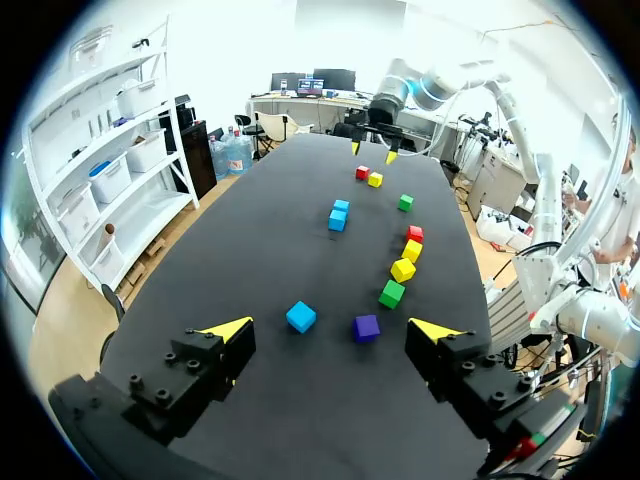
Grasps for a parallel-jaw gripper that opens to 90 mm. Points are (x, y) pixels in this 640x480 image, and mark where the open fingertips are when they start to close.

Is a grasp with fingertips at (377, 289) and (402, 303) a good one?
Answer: Yes

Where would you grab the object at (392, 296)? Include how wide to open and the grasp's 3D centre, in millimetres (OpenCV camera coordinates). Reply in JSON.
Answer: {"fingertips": [[376, 290], [403, 304]], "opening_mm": 51, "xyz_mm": [100, 88, 335]}

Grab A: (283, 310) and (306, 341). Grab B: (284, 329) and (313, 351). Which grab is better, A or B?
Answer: A

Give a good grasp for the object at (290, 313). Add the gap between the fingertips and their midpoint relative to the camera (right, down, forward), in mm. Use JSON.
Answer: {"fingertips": [[292, 343], [312, 300]], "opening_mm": 76, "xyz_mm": [-40, 114, 296]}

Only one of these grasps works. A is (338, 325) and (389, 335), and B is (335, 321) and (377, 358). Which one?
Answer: A

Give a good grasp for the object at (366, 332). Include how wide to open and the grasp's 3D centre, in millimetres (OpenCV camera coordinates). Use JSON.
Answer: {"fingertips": [[343, 314], [386, 348]], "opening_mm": 84, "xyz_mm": [52, 129, 291]}

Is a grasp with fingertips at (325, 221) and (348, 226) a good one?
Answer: Yes

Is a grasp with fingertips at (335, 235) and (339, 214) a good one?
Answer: Yes

